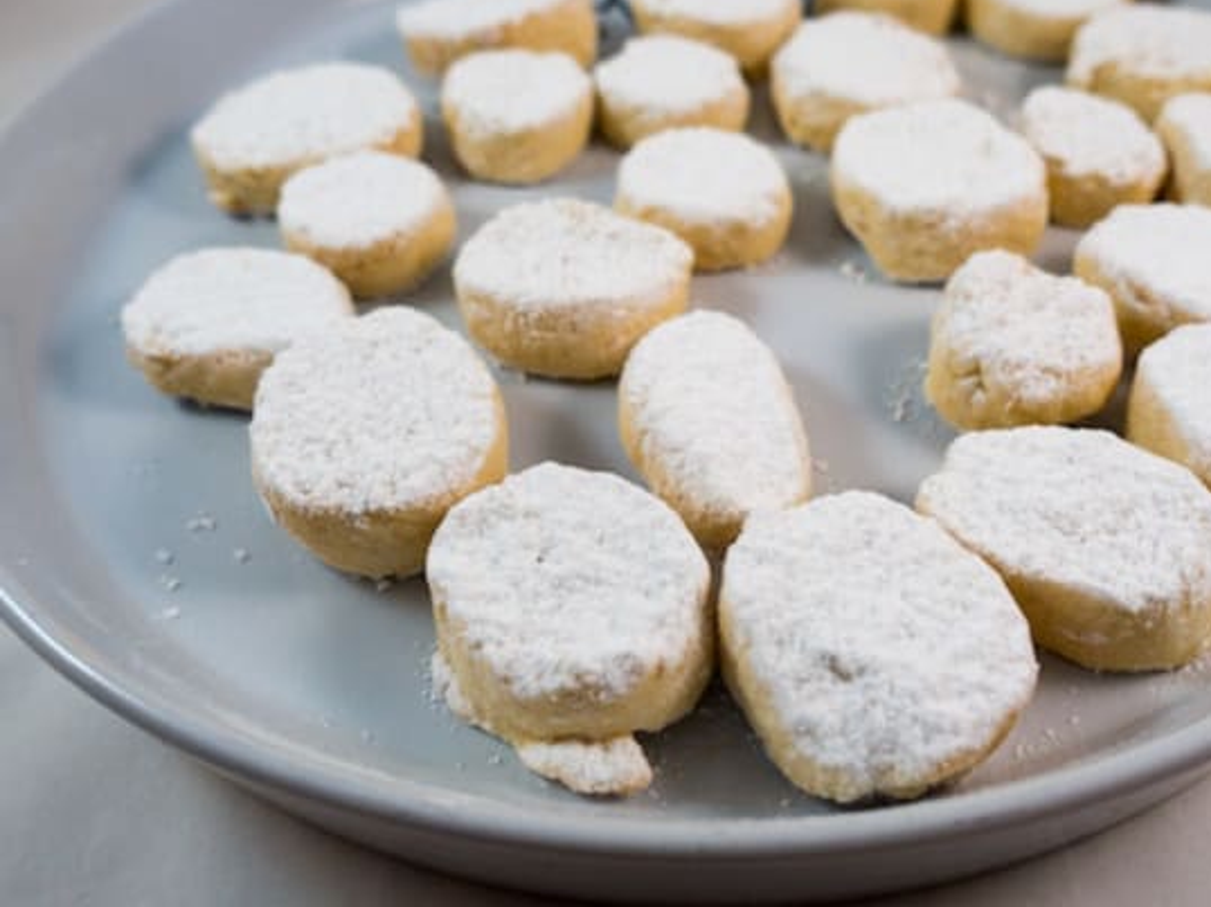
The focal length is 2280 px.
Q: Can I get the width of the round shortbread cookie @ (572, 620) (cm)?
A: 4.0 centimetres
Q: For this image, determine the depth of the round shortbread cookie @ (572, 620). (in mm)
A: 323 millimetres
